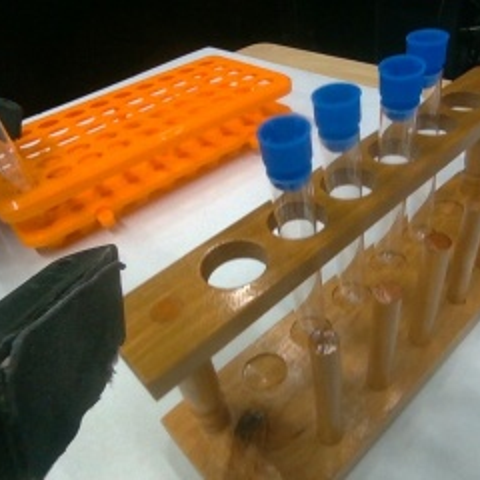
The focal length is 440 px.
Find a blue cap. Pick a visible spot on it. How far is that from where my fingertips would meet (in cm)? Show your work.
Where the fingertips would meet: at (315, 264), depth ≈ 11.2 cm
Blue cap: at (283, 131), depth ≈ 13.0 cm
Ahead = object depth - fingertip depth = 13.0 - 11.2 = 1.8 cm
Right of the fingertips ≈ -0.8 cm
Down from the fingertips ≈ -3.9 cm
Straight-line distance = sqrt(ahead^2 + right^2 + down^2) = sqrt(1.8^2 + (-0.8)^2 + (-3.9)^2) = 4.4 cm
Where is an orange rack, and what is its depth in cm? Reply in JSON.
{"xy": [119, 147], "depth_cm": 31.3}
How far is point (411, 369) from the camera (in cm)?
18.6
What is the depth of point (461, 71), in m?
1.638
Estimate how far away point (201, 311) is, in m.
0.131
